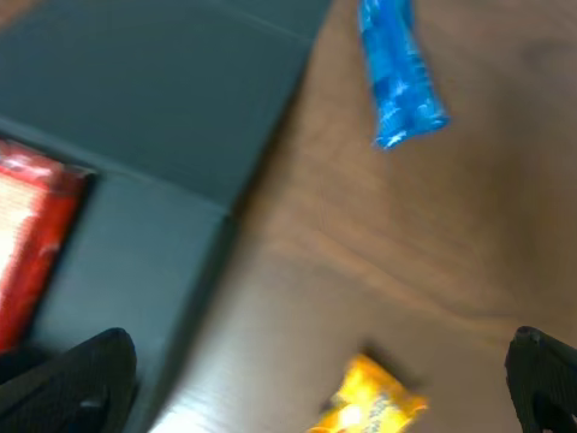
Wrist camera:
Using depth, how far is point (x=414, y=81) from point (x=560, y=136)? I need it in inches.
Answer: Around 6.1 in, point to point.
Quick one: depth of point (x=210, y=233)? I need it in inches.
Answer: That's 12.7 in.
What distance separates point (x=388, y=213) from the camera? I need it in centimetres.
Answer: The camera is 32.7 cm from point (x=388, y=213).
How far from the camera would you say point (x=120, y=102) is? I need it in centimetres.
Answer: 26.9 cm from the camera.
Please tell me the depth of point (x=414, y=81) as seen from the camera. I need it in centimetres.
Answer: Roughly 29.5 cm from the viewpoint.
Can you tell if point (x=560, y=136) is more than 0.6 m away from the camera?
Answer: no
